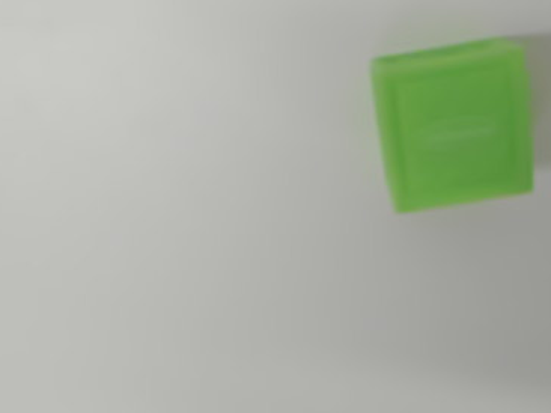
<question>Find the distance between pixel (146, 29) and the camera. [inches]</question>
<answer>About 13.0 in.</answer>
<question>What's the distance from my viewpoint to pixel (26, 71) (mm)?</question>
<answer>Looks like 339 mm.</answer>
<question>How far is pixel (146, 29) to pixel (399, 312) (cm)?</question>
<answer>I'd say 16.7 cm.</answer>
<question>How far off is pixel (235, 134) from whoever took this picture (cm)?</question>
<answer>Depth: 33.8 cm.</answer>
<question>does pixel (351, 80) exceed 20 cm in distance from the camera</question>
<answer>yes</answer>
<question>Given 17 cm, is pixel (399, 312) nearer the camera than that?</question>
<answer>no</answer>
